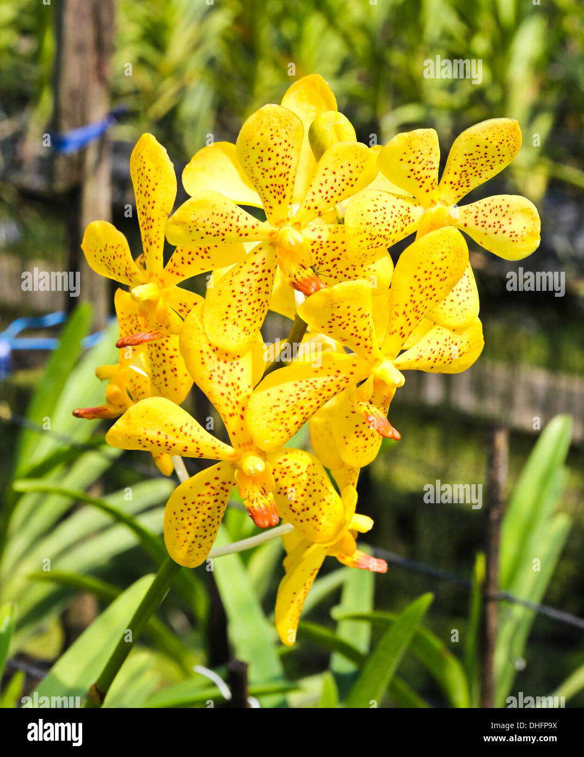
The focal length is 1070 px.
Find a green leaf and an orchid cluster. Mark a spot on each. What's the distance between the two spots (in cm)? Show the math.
Green leaf: pixel (531, 543), depth: about 51.7 cm
Orchid cluster: pixel (320, 297), depth: about 28.0 cm
Offset in the image plane: about 14.7 cm
Depth offset = 51.7 - 28.0 = 23.7 cm
Distance = sqrt(offset in the image plane^2 + depth offset^2) = sqrt(14.7^2 + 23.7^2) = 27.9 cm
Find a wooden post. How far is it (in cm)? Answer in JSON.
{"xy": [492, 560], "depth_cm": 45.2}
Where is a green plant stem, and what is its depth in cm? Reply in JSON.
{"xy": [136, 630], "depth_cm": 29.7}
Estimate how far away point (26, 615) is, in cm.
56.3
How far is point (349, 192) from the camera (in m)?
0.29
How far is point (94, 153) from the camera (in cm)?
61.3
